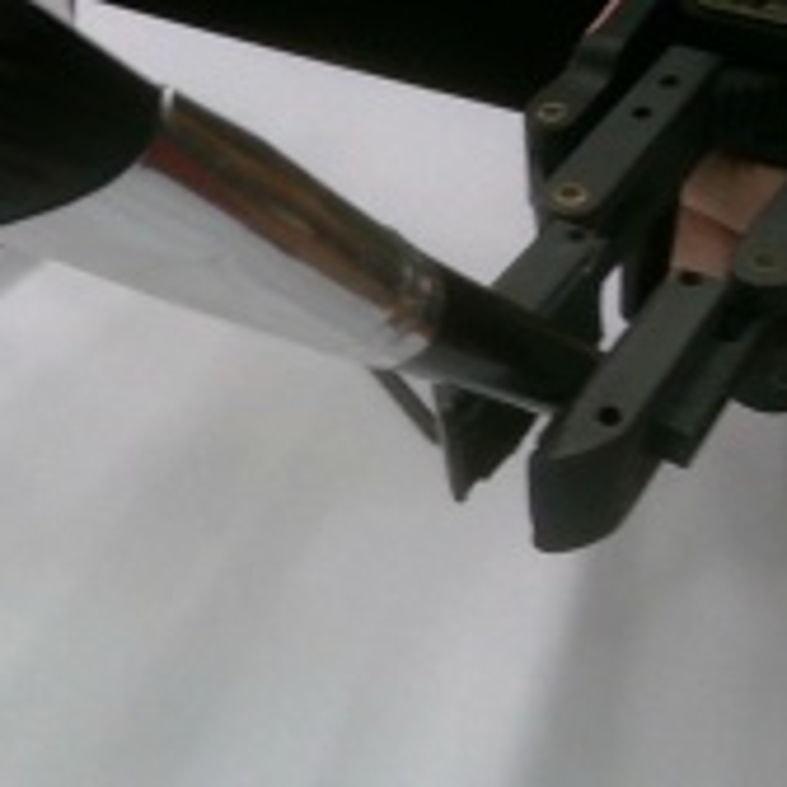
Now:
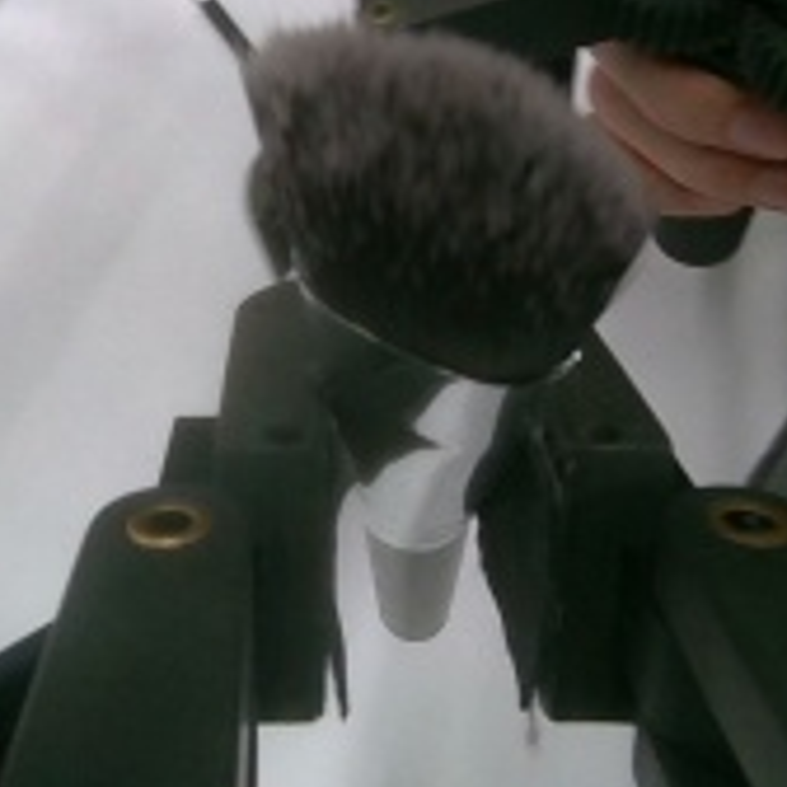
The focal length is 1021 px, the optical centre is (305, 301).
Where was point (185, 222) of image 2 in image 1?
[237, 429]
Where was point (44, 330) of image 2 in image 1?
[84, 525]
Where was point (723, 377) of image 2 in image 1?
out of view
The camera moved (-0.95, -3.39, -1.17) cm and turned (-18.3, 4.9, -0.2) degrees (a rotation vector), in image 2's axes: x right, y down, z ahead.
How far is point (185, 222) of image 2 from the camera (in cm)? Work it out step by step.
Same point in image 1: (237, 429)
Lens distortion: small
Corrected for the turn = (237, 429) rotated by (18.3, -4.9, 0.2) degrees = (147, 99)
Disparity in y = 99 - 222 = -123 px
Pixels from centre = 99 - 301 = -202 px
Depth = (focal length * move down - pixels from centre * move ahead) / disparity = (1021 * (-3.39) - (-202) * (-1.17)) / (-123) = (-3461.19 - 236.34) / (-123) = -3697.53 / (-123) = 30.1 cm
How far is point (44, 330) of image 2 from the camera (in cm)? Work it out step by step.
Same point in image 1: (84, 525)
Lens distortion: small
Corrected for the turn = (84, 525) rotated by (18.3, -4.9, 0.2) degrees = (-5, 195)
Disparity in y = 195 - 330 = -135 px
Pixels from centre = 195 - 301 = -106 px
Depth = (focal length * move down - pixels from centre * move ahead) / disparity = (1021 * (-3.39) - (-106) * (-1.17)) / (-135) = (-3461.19 - 124.02) / (-135) = -3585.21 / (-135) = 26.6 cm
